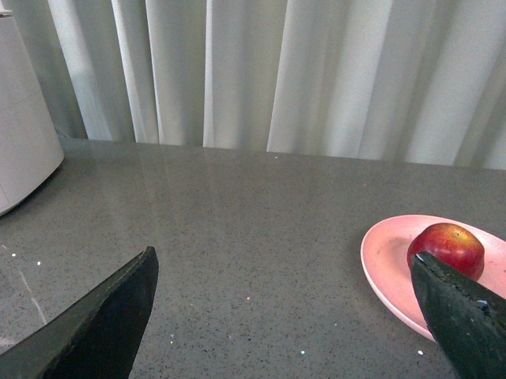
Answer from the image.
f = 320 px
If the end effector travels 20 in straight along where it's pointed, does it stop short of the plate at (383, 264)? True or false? False.
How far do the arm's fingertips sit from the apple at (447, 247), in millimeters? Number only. 346
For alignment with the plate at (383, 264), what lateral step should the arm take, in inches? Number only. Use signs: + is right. +6.7
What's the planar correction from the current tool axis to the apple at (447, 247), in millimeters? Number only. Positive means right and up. (+219, -168)
